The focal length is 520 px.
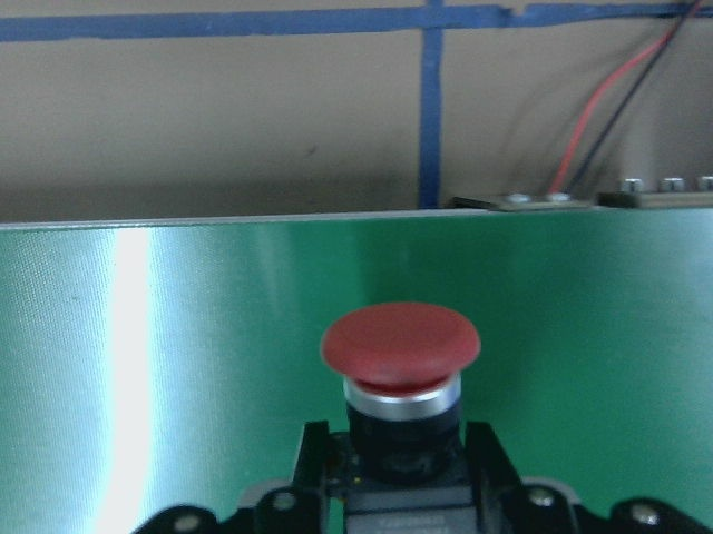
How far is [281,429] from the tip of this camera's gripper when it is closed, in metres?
0.053

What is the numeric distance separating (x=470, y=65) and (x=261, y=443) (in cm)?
18.7

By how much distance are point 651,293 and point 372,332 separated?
11.3cm

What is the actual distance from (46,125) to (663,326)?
0.905 ft

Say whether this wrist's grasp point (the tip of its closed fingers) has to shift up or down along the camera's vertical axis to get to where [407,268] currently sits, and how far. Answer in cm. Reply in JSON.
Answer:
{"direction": "up", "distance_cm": 5.7}

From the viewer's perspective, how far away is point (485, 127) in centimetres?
24.4

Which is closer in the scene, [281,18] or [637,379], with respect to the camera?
[637,379]

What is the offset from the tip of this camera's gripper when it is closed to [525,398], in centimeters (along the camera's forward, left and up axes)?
(3.4, -5.1, 0.8)

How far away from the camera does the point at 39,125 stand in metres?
0.239

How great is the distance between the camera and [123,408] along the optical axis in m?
0.191

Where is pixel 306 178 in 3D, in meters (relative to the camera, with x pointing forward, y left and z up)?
(0.246, 0.025, 0.042)

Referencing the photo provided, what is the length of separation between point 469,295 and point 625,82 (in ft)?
0.457

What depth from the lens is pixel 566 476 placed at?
0.200 metres

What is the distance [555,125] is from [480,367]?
0.413ft

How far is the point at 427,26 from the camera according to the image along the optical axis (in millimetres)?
235

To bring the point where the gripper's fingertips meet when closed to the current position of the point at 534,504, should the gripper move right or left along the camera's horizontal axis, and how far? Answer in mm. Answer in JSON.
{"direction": "right", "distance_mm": 25}

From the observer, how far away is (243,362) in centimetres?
18.9

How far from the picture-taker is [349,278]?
18.4cm

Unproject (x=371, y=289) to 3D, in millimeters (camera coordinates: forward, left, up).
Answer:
(185, -5, -8)

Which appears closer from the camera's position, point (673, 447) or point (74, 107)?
point (673, 447)

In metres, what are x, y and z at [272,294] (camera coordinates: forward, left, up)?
(0.185, 0.031, -0.010)

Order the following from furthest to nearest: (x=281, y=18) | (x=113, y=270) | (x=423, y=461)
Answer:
1. (x=281, y=18)
2. (x=113, y=270)
3. (x=423, y=461)

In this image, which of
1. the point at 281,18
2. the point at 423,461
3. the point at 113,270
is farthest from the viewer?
the point at 281,18

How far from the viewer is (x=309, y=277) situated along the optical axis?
184 mm

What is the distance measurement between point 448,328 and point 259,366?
3.17 inches

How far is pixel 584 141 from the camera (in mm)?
246

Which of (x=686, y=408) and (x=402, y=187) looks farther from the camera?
(x=402, y=187)
